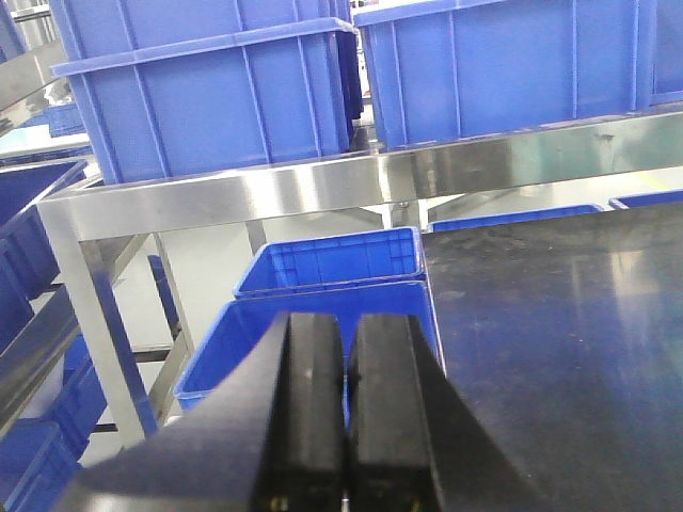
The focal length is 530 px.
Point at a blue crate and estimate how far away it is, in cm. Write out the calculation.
Position in the image: (459, 68)
Opposite edges: (369, 78), (654, 48)
Span in the image = sqrt((654 - 369)**2 + (78 - 48)**2) = 287 px
Physical span ~ 32.4 cm
Distance = focal length * physical span / span in the image = 530 * 32.4 / 287 = 59.8 cm
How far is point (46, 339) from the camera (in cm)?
97.5
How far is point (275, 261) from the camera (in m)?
1.401
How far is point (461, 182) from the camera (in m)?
0.605
